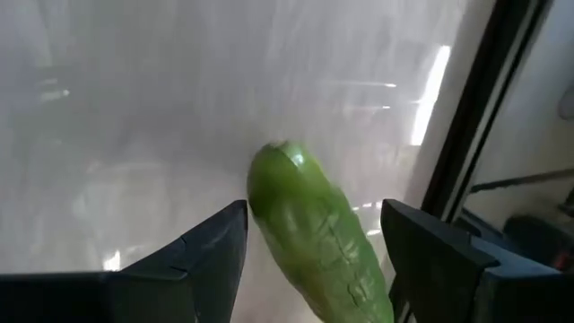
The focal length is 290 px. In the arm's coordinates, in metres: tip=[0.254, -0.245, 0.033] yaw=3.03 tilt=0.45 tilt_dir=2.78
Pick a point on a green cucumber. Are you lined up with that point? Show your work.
Green cucumber: pixel (316, 241)
Spot straight below the gripper: (316, 208)
Error right in the image ≈ -0.003 m
Error up in the image ≈ -0.012 m
Image right, in the arm's axes = (cos(yaw), sin(yaw)) = (cos(3.03), sin(3.03)) = (-0.994, 0.111)
Image up, in the arm's axes = (-sin(yaw), cos(yaw)) = (-0.111, -0.994)
Move = error right * image right + error up * image up = -0.003 * (-0.994, 0.111) + (-0.012) * (-0.111, -0.994) = (0.004, 0.012) m
New position = tip + move = (0.254, -0.245) + (0.004, 0.012) = (0.258, -0.233) m
Length of the move = sqrt(0.004^2 + 0.012^2) = 0.013 m
Lined up (within 0.02 m)? 0.013 < 0.02, so yes
